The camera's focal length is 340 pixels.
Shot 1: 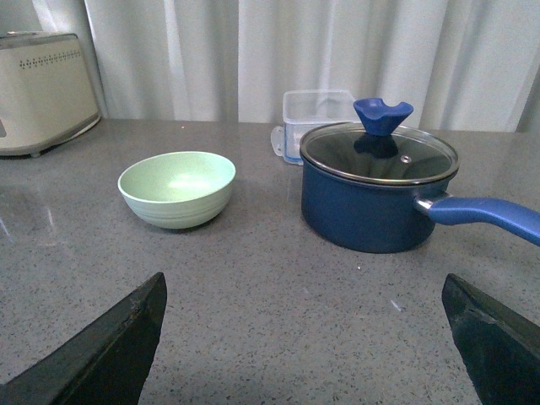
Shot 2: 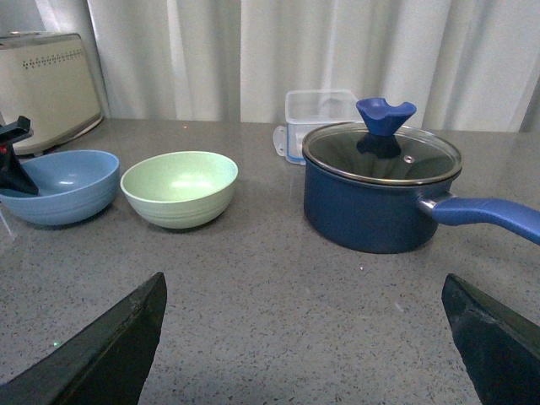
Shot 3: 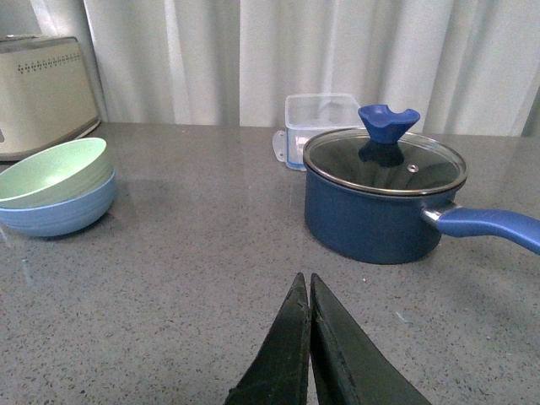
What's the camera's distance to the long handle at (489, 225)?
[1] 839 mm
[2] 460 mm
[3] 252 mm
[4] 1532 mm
3
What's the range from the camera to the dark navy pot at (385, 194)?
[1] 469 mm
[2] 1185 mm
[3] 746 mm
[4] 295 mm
4
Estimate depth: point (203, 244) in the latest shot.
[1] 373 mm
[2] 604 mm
1
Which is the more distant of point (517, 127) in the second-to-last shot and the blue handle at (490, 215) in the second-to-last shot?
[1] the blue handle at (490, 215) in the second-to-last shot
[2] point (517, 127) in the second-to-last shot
2
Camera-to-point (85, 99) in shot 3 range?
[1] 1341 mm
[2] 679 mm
2
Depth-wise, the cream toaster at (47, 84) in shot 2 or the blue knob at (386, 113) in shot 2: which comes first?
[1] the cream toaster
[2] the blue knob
2
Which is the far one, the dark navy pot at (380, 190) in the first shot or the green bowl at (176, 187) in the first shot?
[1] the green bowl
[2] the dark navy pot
1
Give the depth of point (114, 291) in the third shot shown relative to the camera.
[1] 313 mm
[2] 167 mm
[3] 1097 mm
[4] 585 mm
1
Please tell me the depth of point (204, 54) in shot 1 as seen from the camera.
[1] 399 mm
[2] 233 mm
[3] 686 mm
3
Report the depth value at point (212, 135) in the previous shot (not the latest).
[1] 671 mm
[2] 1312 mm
1
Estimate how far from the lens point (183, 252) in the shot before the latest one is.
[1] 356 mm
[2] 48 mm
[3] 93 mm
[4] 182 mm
1
